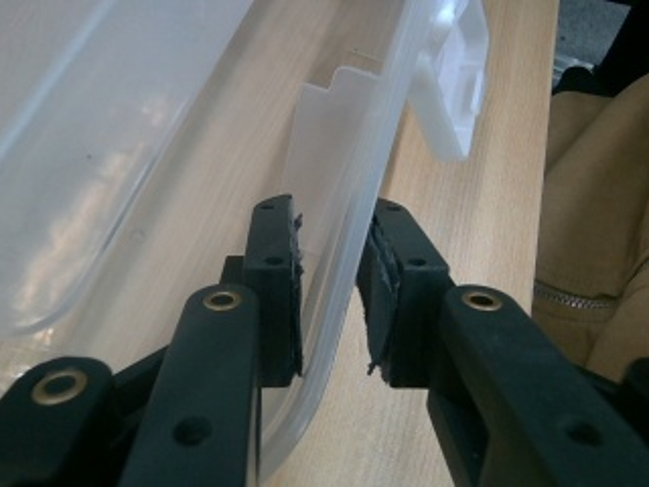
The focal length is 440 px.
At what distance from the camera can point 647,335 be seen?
0.172m

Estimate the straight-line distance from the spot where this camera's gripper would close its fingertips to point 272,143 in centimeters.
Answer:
11.3

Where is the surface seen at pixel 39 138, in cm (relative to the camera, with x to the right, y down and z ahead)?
(-12.8, -4.7, 18.9)

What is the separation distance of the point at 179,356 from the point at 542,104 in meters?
0.254

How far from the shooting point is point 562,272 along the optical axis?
0.770 feet

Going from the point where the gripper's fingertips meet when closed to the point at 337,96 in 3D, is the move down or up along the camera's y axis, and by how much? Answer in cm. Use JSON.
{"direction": "up", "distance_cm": 2.7}

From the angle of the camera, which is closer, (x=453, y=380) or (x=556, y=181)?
(x=453, y=380)

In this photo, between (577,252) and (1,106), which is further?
(577,252)

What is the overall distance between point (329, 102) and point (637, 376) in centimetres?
7.3

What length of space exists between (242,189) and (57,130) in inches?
3.49

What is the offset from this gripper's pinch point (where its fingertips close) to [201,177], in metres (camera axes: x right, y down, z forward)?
(-0.053, -0.025, 0.088)

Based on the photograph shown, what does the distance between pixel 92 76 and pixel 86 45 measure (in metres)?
0.021

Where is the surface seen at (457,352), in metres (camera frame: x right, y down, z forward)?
(0.020, 0.016, 0.068)

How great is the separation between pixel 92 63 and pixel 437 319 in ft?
0.702

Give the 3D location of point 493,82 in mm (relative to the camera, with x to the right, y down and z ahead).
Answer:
(94, -90, 251)

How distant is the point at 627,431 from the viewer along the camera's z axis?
0.158ft

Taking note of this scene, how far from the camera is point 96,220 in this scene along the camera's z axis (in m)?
0.179

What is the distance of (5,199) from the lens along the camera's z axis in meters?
0.175

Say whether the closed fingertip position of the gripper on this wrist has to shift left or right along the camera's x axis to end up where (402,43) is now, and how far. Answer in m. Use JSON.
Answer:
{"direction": "right", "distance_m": 0.020}

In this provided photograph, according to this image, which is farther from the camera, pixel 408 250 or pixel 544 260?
pixel 544 260

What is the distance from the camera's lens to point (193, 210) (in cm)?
18.8

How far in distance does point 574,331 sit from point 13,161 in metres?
0.270

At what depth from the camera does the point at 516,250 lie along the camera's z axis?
0.210 m

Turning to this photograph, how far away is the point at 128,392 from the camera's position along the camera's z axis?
0.211 ft

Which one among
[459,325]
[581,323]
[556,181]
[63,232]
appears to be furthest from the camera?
[556,181]

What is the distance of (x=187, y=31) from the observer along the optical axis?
0.750 feet

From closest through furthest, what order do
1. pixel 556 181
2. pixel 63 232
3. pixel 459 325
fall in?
1. pixel 459 325
2. pixel 63 232
3. pixel 556 181
